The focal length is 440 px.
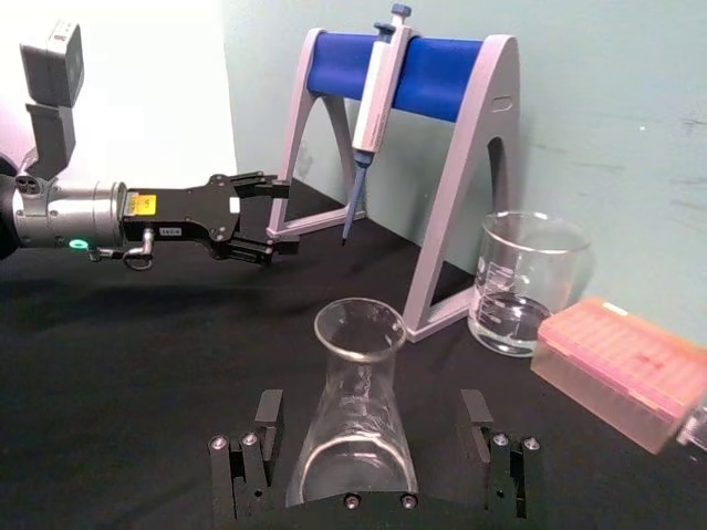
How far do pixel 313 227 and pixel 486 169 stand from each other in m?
0.270

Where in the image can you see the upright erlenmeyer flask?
(354,426)

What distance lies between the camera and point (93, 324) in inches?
17.21

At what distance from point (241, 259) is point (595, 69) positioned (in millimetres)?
350

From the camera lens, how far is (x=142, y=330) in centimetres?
43.2

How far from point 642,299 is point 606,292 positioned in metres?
0.031

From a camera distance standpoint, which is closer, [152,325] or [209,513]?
[209,513]

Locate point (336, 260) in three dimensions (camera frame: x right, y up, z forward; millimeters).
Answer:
(-22, 6, 579)

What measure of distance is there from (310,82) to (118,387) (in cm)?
40.7

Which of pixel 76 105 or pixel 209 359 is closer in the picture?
pixel 209 359

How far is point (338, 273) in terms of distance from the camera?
54.6cm

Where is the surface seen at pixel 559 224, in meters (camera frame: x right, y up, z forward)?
(0.199, 0.040, 0.420)

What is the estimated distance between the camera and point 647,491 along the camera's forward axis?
298mm

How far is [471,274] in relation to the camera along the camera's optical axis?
1.816ft

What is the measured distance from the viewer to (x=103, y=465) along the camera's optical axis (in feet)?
0.979

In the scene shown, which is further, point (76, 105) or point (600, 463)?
point (76, 105)

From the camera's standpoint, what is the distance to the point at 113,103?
93.5cm

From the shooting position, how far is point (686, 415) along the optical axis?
1.027 ft
